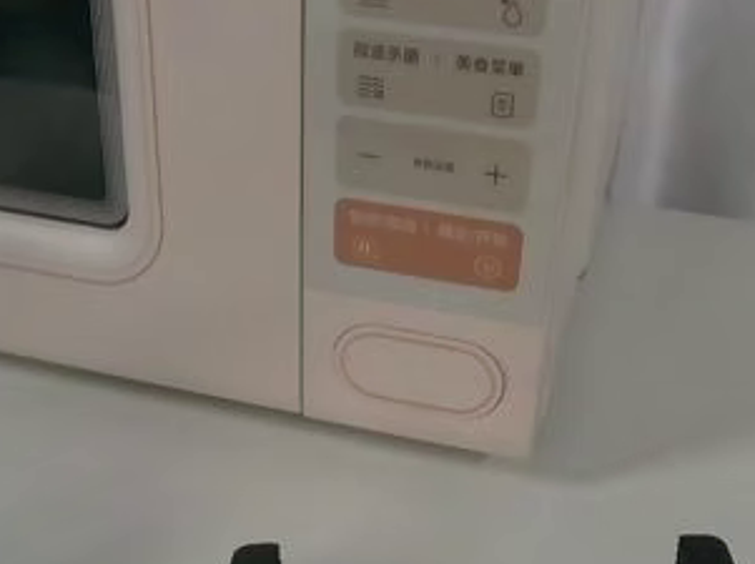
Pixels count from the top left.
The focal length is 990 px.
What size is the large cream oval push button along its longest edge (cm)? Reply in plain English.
It comes to about 6 cm.
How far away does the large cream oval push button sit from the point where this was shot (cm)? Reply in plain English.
About 33 cm from the camera.
